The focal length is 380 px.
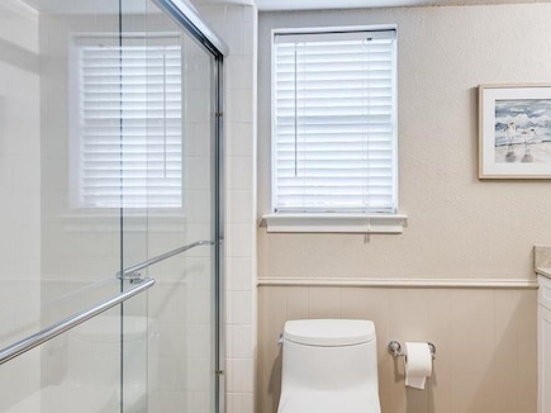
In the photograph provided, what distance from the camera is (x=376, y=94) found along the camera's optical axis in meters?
1.83

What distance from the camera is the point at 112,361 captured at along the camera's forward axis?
129 cm

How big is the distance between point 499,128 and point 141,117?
156 centimetres

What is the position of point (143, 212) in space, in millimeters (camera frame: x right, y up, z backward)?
(-437, -15, -1351)

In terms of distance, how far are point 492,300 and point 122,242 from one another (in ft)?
5.37

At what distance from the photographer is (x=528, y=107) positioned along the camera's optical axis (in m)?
1.64

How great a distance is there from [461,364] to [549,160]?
1.07 meters

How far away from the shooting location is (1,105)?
1.19 meters

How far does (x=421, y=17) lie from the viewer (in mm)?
1731

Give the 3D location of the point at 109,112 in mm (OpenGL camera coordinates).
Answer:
(-516, 302, -1255)

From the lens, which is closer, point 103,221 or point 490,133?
point 103,221

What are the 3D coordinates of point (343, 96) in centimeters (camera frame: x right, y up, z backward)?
(35, 56, -186)

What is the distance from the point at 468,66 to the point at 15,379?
216 centimetres

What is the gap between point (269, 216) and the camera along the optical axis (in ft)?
6.27

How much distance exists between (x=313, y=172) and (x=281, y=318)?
75 centimetres

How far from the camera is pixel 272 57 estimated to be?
6.22 feet

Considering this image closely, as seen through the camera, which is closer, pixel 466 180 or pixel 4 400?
pixel 4 400

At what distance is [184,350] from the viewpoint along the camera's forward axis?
64.0 inches

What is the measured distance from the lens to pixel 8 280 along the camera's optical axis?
3.97 ft

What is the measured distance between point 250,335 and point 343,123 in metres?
1.13

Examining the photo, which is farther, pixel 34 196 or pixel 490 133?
pixel 490 133
